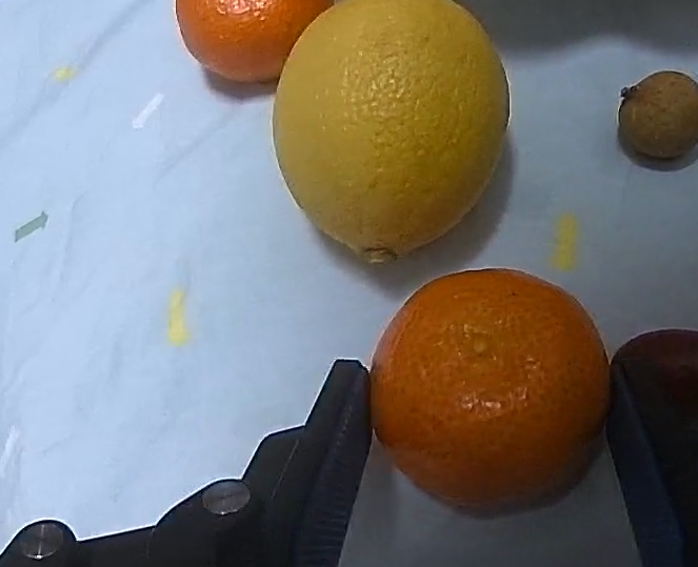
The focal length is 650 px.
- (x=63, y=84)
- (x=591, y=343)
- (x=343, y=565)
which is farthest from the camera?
(x=63, y=84)

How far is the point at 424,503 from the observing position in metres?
0.131

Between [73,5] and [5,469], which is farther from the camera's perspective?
[73,5]

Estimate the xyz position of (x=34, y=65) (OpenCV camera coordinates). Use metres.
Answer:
(-0.128, -0.079, 0.224)

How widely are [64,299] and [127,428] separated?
4.6 cm

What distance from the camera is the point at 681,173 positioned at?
0.147 m

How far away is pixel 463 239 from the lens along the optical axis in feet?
0.507

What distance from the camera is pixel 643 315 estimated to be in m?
0.135

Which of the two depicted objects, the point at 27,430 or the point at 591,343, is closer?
the point at 591,343

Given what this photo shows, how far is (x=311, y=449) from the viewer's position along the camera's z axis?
0.307 feet

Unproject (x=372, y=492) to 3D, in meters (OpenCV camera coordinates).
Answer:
(0.004, 0.045, 0.135)

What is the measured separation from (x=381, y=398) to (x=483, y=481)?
0.023 m

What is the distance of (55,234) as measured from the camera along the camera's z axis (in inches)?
7.36

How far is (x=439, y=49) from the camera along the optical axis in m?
0.124

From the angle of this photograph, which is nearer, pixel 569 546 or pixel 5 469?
pixel 569 546

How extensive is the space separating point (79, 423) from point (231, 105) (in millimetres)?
102

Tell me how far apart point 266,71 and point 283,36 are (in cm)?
1.2

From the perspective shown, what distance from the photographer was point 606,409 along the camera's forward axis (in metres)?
0.107

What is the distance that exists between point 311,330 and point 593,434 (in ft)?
0.237

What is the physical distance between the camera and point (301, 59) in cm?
13.1

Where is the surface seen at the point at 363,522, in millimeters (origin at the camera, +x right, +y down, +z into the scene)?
(1, 51, 133)

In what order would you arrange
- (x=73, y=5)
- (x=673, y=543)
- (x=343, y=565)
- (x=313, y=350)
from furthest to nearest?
(x=73, y=5) → (x=313, y=350) → (x=343, y=565) → (x=673, y=543)

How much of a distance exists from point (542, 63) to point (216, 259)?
10.6 cm
